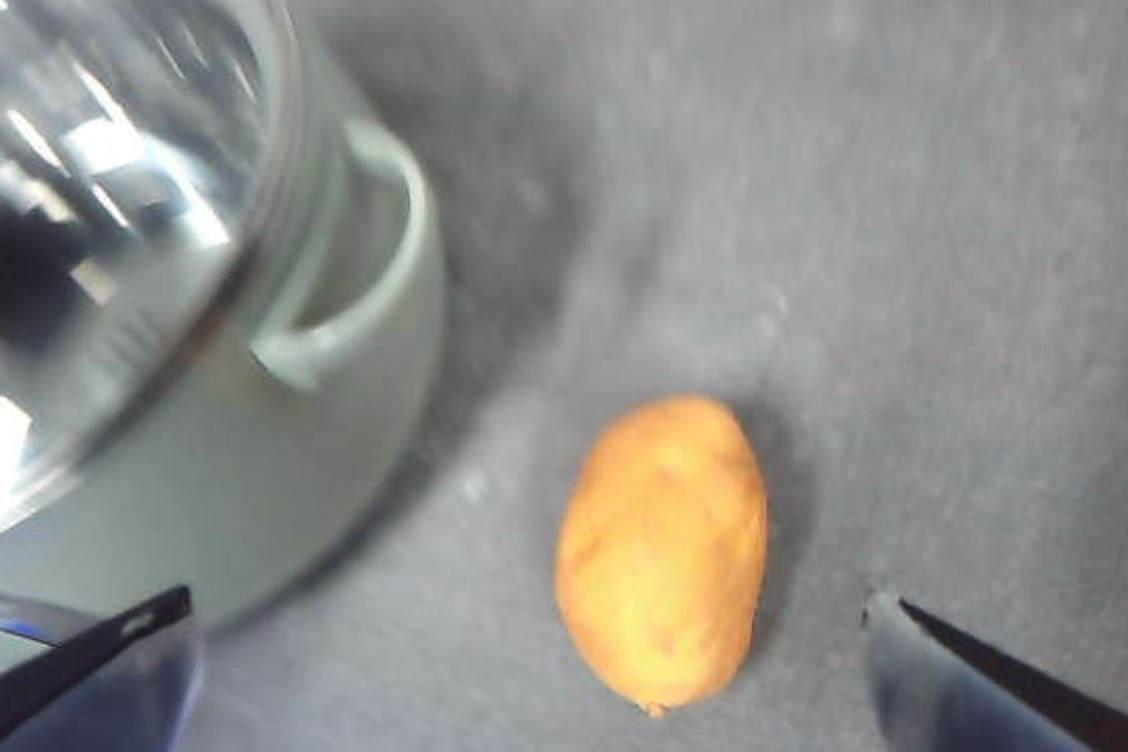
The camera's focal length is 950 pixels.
Question: Looking at the picture, what's the actual width of the potato at <664, 550>? Tell me briefly.
Answer: Best guess: 0.062 m.

Question: In the real world, how long is the potato at <664, 550>? Tell me briefly.
Answer: 0.095 m.

